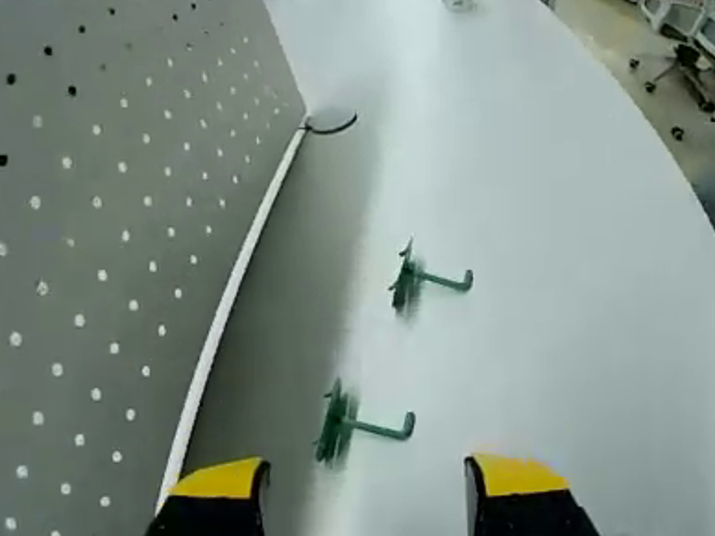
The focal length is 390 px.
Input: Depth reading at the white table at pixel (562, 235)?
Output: 227 mm
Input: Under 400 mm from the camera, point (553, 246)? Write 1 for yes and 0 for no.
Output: 1
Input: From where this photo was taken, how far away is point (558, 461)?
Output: 148 mm
